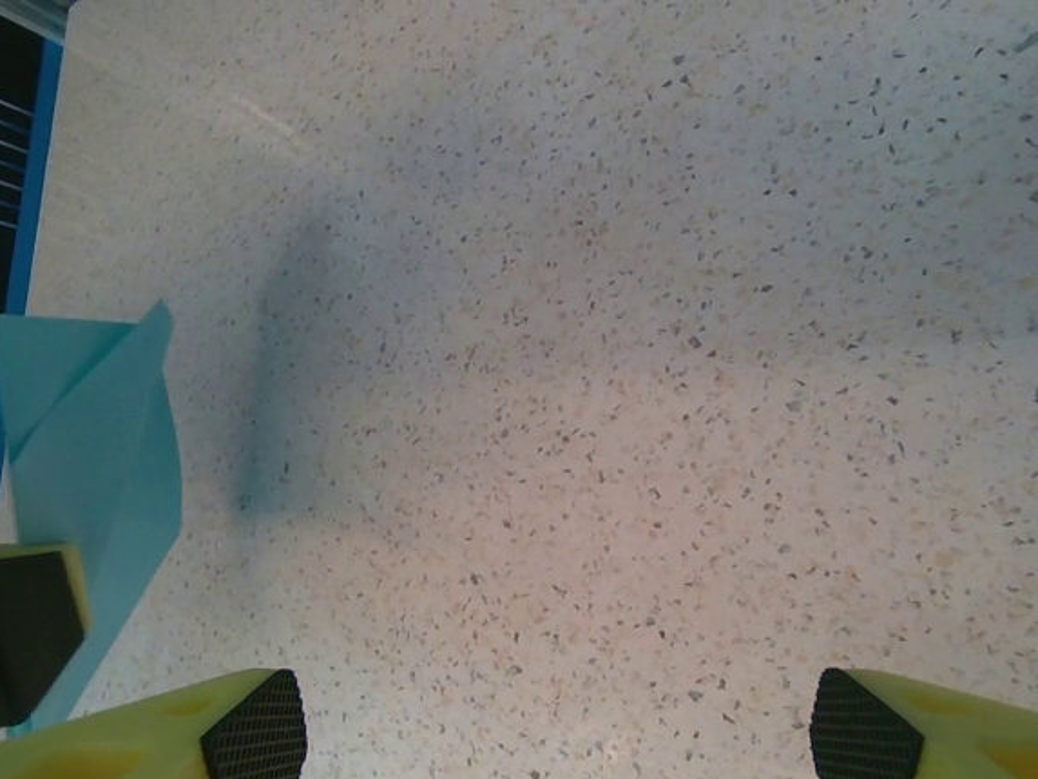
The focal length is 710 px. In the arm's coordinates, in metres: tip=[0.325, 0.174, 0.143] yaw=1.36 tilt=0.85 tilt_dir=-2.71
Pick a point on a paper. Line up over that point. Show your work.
Paper: pixel (96, 479)
Going straight down, the gripper lands at: (825, 633)
Error right in the picture ≈ -0.247 m
Error up in the picture ≈ 0.056 m
Picture right, in the arm's axes = (cos(yaw), sin(yaw)) = (cos(1.36), sin(1.36)) = (0.209, 0.978)
Picture up, in the arm's axes = (-sin(yaw), cos(yaw)) = (-0.978, 0.209)
Move = error right * picture right + error up * picture up = -0.247 * (0.209, 0.978) + 0.056 * (-0.978, 0.209) = (-0.106, -0.230) m
Target = tip + move = (0.325, 0.174) + (-0.106, -0.230) = (0.219, -0.056) m
Length of the move = sqrt((-0.106)^2 + (-0.230)^2) = 0.253 m
Lined up before the move (within 0.02 m)? 0.253 >= 0.02, so no
